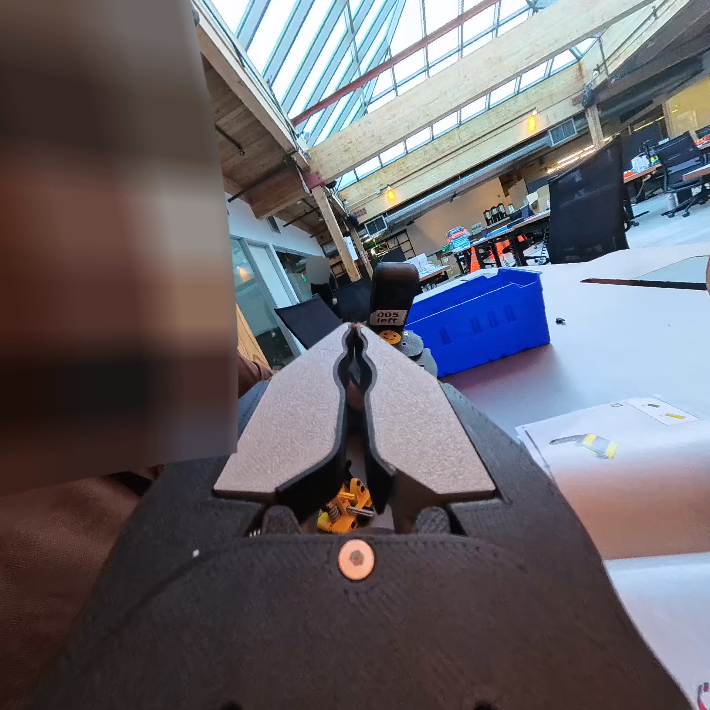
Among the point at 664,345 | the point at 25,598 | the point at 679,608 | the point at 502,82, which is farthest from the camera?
the point at 502,82

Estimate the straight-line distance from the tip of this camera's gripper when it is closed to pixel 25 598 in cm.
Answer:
28.9

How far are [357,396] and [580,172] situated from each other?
5.055 ft

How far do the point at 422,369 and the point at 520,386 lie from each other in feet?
1.02

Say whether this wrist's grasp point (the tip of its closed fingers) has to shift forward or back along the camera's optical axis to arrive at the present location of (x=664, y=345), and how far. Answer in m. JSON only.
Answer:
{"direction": "forward", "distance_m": 0.157}

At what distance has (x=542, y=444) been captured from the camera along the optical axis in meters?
0.21

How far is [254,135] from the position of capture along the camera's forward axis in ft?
12.91

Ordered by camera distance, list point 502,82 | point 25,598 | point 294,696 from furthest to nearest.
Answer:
point 502,82 → point 25,598 → point 294,696

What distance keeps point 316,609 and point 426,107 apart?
19.029ft

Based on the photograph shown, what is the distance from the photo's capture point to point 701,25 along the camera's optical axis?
4494mm

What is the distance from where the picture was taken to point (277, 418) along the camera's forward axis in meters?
0.08

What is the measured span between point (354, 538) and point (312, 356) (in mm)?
66

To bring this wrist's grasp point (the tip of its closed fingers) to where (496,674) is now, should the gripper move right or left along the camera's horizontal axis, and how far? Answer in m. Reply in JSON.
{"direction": "right", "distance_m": 0.019}

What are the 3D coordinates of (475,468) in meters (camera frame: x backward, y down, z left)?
(-0.070, 0.027, -0.028)

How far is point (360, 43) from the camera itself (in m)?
4.44

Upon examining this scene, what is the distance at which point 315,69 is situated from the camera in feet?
14.39

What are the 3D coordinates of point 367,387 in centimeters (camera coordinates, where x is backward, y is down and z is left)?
(-10.8, 1.2, -0.5)

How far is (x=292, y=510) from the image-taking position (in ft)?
0.22

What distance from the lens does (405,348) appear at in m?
0.32

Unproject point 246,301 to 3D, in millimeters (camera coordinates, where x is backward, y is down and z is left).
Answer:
(-4754, -853, 1732)

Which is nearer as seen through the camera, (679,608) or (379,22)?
(679,608)

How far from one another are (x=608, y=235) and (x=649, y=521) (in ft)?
4.63

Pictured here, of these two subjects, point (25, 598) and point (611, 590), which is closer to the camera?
point (611, 590)

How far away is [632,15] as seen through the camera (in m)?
4.76

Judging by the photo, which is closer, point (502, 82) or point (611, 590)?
point (611, 590)

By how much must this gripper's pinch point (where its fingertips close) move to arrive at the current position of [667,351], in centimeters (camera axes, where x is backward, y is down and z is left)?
(-14.8, 1.0, -31.6)
